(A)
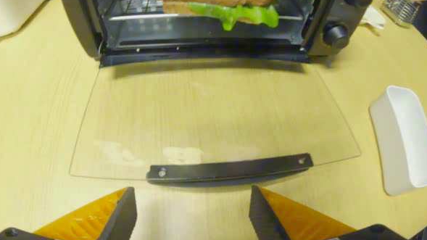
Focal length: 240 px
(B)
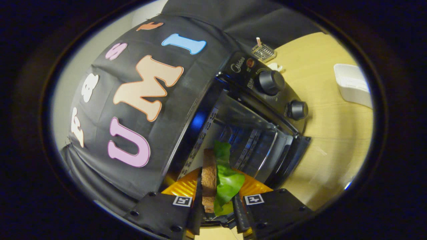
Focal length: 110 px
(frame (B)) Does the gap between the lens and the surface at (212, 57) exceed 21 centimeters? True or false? True
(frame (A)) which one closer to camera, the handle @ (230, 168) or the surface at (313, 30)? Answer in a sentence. Between the handle @ (230, 168) and the surface at (313, 30), the one closer to the camera is the handle @ (230, 168).
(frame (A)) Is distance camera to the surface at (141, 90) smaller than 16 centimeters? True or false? False
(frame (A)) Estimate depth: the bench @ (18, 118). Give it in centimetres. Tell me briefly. The bench @ (18, 118) appears at a camera distance of 22.6 centimeters.
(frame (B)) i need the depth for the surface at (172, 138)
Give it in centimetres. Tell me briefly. The camera depth at the surface at (172, 138) is 52.7 centimeters.
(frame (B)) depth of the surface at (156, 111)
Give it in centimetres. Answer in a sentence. The estimated depth of the surface at (156, 111) from the camera is 48.3 centimeters.
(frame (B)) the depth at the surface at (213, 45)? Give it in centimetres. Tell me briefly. The surface at (213, 45) is at a depth of 52.1 centimeters.
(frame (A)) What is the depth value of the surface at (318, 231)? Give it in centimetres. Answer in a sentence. The surface at (318, 231) lies at roughly 9.3 centimeters from the camera.
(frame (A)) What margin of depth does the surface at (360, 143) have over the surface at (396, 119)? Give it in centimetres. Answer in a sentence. The extra depth of the surface at (360, 143) over the surface at (396, 119) is 3.3 centimeters.
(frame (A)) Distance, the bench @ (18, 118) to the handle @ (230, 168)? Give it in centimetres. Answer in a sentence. The segment joining the bench @ (18, 118) and the handle @ (230, 168) has a length of 26.4 centimeters.
